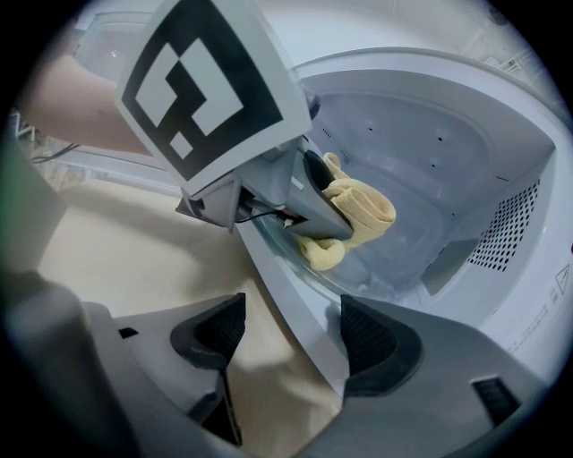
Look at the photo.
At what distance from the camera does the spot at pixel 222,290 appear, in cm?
11.6 centimeters, roughly.
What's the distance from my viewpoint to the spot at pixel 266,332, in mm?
It's roughly 101 millimeters from the lens.
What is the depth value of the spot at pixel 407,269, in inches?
Estimated at 8.7 inches.
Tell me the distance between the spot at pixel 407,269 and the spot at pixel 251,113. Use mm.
Just about 345 millimeters.
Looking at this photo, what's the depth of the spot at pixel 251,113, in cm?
Depth: 3.8 centimeters.
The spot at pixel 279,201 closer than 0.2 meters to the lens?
yes
